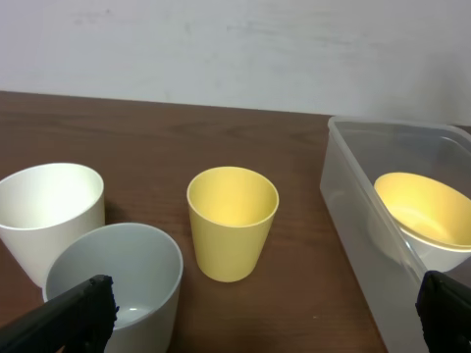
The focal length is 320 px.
Swinging the camera left or right would put the white cup at (43, 204) closer to the centre of view. Which is it?
Left.
If the image were flipped only top to bottom, which side of the white cup at (43, 204) would the yellow cup at (231, 192) be on, right or left?
Right.
